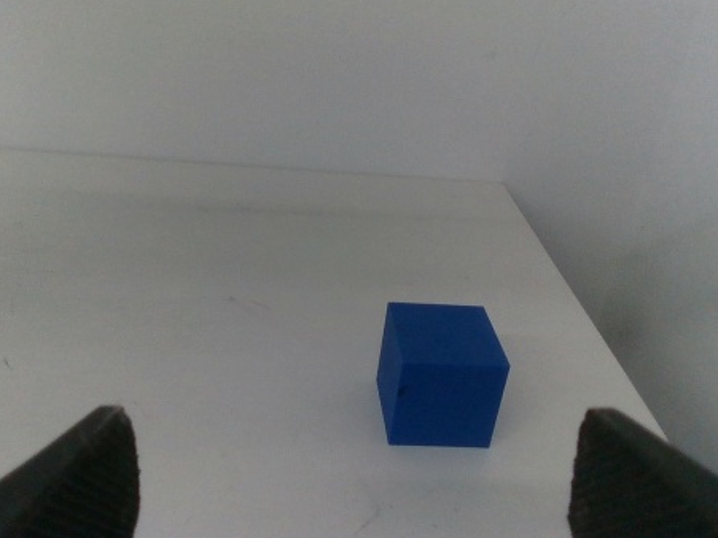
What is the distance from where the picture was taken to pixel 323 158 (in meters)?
0.63

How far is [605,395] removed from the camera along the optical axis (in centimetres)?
40.5

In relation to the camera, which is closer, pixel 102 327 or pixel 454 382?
pixel 454 382

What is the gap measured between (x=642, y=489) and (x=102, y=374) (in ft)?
1.04

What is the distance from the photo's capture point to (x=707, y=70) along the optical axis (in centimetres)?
59.1

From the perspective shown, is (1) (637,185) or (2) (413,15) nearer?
(2) (413,15)

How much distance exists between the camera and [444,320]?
355mm

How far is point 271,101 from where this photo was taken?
1.983 ft

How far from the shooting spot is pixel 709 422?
1.815 ft

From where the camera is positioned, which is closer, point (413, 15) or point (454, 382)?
point (454, 382)

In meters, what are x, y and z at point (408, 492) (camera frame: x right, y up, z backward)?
(0.022, -0.099, -0.322)

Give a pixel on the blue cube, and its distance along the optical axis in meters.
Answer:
[440, 373], 0.326 meters

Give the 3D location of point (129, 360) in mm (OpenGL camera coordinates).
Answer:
(-123, -49, -378)

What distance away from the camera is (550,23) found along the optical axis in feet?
1.96

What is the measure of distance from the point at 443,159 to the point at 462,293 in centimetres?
19.7

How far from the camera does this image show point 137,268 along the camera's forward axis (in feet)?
1.51

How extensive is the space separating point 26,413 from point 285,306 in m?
0.16

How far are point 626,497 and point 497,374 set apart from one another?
0.23 metres
